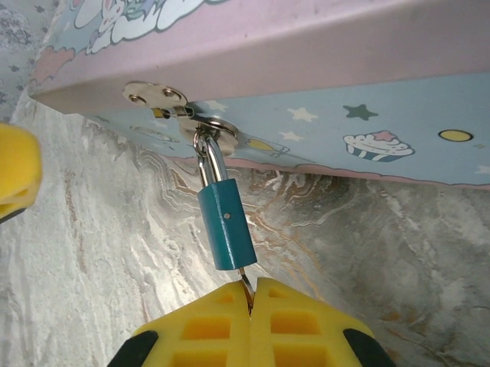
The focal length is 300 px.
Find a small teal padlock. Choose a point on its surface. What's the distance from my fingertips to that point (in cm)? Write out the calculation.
Where the fingertips would meet: pixel (249, 296), depth ≈ 9.4 cm
Small teal padlock: pixel (223, 214), depth ≈ 8.1 cm
Forward = object depth − fingertip depth = 8.1 − 9.4 = -1.3 cm
Right of the fingertips ≈ -0.7 cm
Down from the fingertips ≈ -2.7 cm
Distance = √(forward² + right² + down²) = √((-1.3)² + (-0.7)² + (-2.7)²) = 3.1 cm
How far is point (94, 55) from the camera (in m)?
0.09
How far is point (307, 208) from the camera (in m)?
0.13
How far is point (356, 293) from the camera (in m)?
0.11
